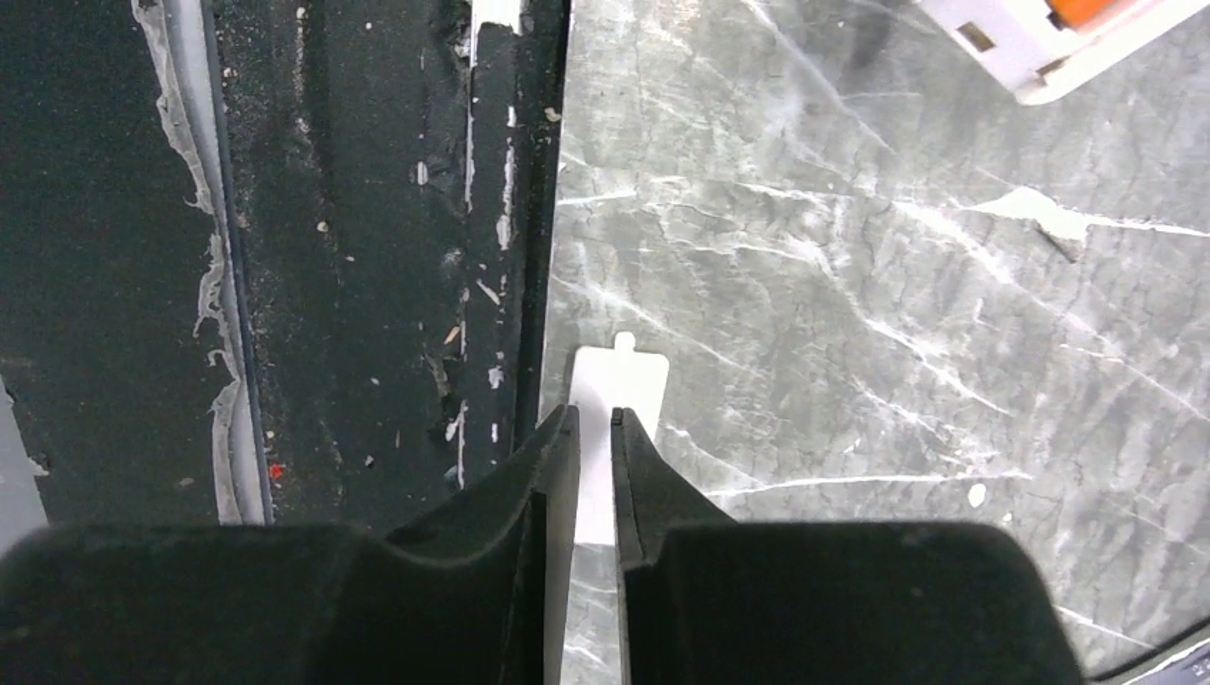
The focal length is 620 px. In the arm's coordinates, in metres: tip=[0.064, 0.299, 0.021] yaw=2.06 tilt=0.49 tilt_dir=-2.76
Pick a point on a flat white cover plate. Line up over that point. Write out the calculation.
Flat white cover plate: pixel (621, 374)
Spot straight below the gripper: (591, 389)
Error right in the image ≈ 0.008 m
Error up in the image ≈ 0.005 m
Image right, in the arm's axes = (cos(yaw), sin(yaw)) = (cos(2.06), sin(2.06)) = (-0.470, 0.883)
Image up, in the arm's axes = (-sin(yaw), cos(yaw)) = (-0.883, -0.470)
Move = error right × image right + error up × image up = 0.008 × (-0.470, 0.883) + 0.005 × (-0.883, -0.470) = (-0.008, 0.005) m
New position = tip + move = (0.064, 0.299) + (-0.008, 0.005) = (0.056, 0.304) m
Distance to move = √((-0.008)² + 0.005²) = 0.009 m
Lined up before moving (within 0.02 m)? 0.009 < 0.02, so yes
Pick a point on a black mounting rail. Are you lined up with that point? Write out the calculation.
Black mounting rail: pixel (357, 257)
Spot straight below the gripper: (591, 389)
Error right in the image ≈ -0.054 m
Error up in the image ≈ 0.038 m
Image right, in the arm's axes = (cos(yaw), sin(yaw)) = (cos(2.06), sin(2.06)) = (-0.470, 0.883)
Image up, in the arm's axes = (-sin(yaw), cos(yaw)) = (-0.883, -0.470)
Move = error right × image right + error up × image up = -0.054 × (-0.470, 0.883) + 0.038 × (-0.883, -0.470) = (-0.008, -0.066) m
New position = tip + move = (0.064, 0.299) + (-0.008, -0.066) = (0.056, 0.233) m
Distance to move = √((-0.008)² + (-0.066)²) = 0.066 m
Lined up (within 0.02 m)? 0.066 ≥ 0.02, so no
